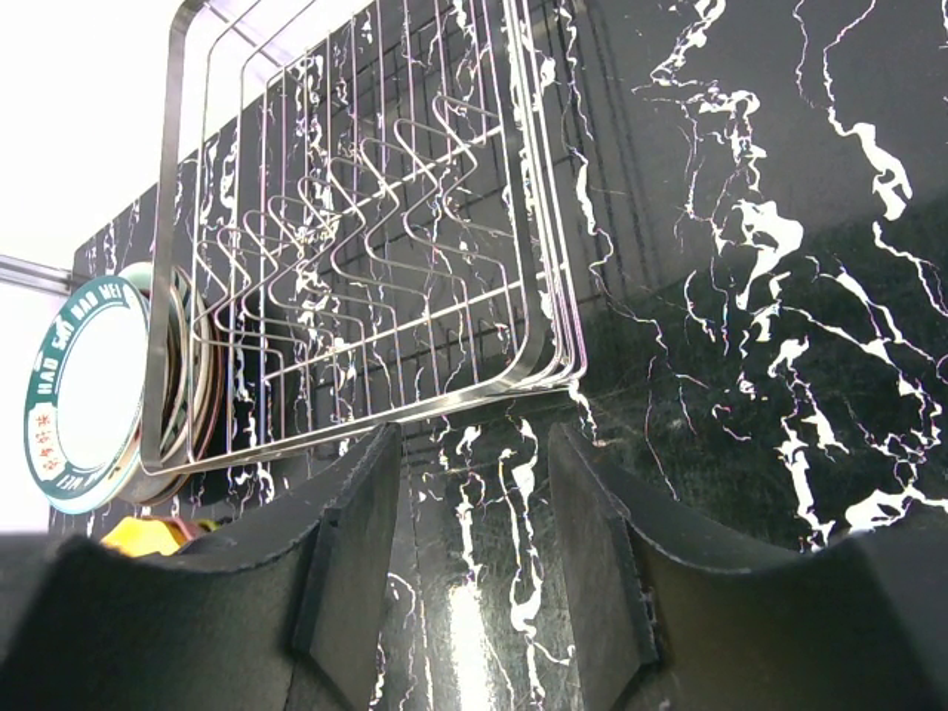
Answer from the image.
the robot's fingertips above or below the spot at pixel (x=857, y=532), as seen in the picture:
Above.
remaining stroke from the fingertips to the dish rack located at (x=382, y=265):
26.5 centimeters.
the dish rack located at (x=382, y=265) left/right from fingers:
7.2 centimeters to the left.
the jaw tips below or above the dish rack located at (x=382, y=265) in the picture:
Below.
